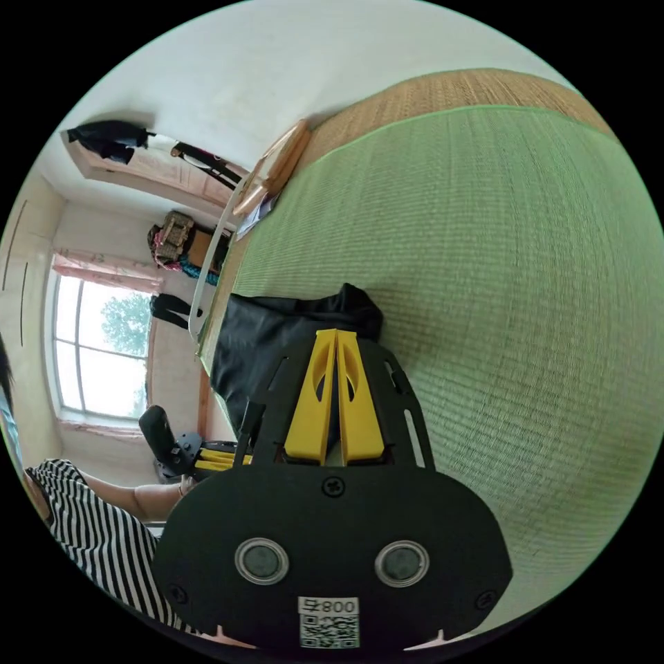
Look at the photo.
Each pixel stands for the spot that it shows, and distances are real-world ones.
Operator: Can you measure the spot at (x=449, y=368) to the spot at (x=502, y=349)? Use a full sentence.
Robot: distance from the spot at (x=449, y=368) to the spot at (x=502, y=349) is roughly 6.5 centimetres
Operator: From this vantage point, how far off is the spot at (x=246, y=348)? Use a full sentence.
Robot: Measured from the camera, the spot at (x=246, y=348) is 46.7 centimetres away.
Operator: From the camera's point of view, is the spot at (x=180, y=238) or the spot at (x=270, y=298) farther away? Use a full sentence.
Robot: Comparing how far the spot at (x=270, y=298) and the spot at (x=180, y=238) are from the camera, the farther is the spot at (x=180, y=238).
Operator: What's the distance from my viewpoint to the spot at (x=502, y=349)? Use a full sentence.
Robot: The spot at (x=502, y=349) sits 16.4 centimetres from the camera.
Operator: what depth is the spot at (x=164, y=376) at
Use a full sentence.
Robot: The range from the camera to the spot at (x=164, y=376) is 310.0 centimetres.
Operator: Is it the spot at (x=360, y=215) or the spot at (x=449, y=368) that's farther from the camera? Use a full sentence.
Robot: Of the spot at (x=360, y=215) and the spot at (x=449, y=368), the camera is farther from the spot at (x=360, y=215).
